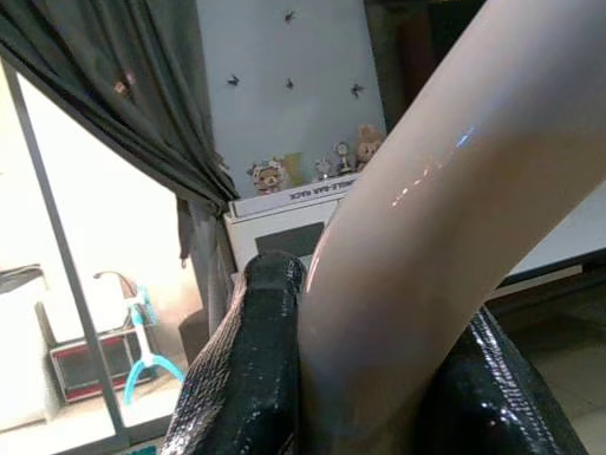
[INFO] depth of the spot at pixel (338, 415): 6.5 cm
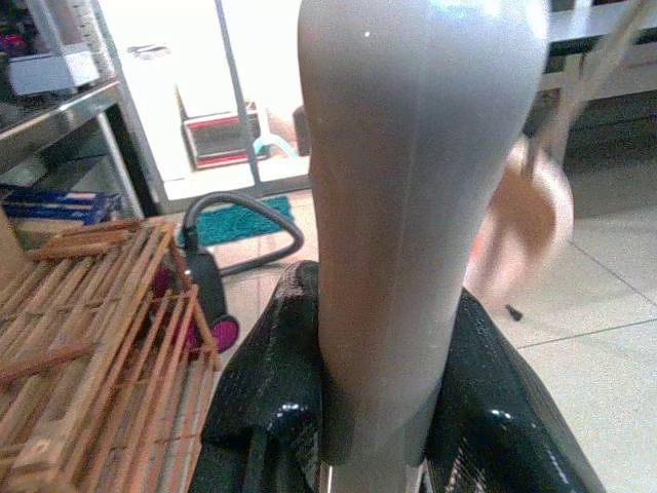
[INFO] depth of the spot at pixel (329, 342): 6.0 cm
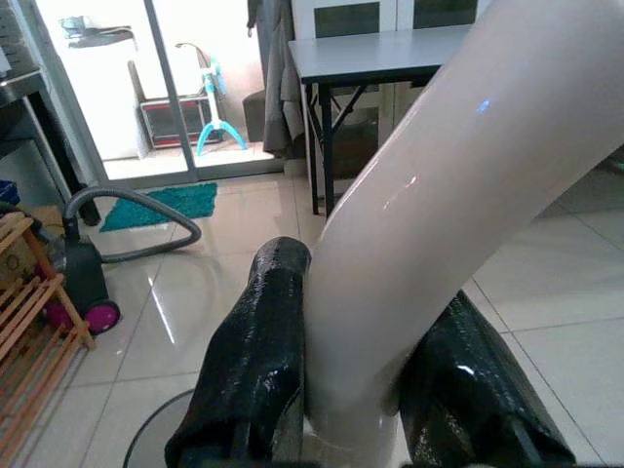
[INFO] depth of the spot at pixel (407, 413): 6.6 cm
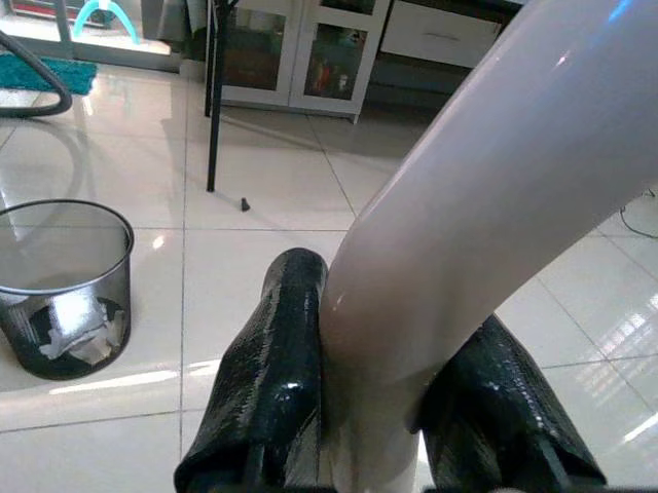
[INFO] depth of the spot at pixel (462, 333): 5.8 cm
